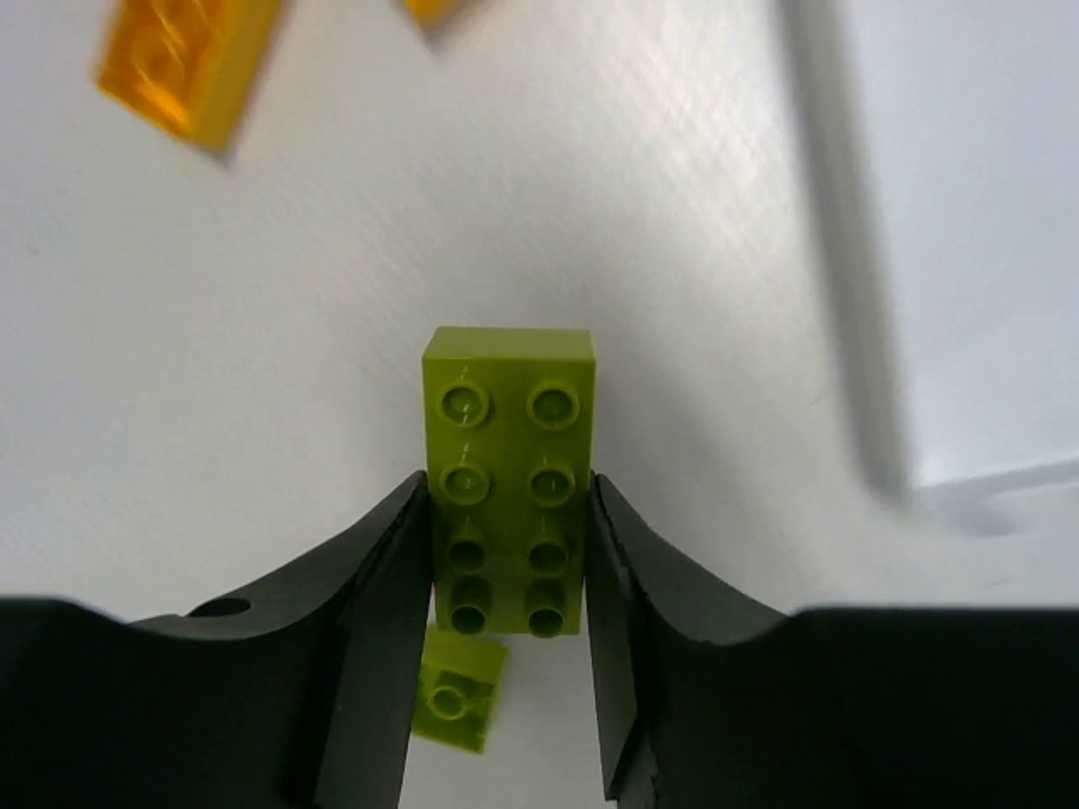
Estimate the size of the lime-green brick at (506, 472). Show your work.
Actual size ≈ 6.5 cm
Edges: (503, 632), (510, 328)
Apparent size = √((510 - 503)² + (632 - 328)²) = 304 px
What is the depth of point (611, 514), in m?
0.115
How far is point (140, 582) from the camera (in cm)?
25.8
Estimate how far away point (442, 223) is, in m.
0.205
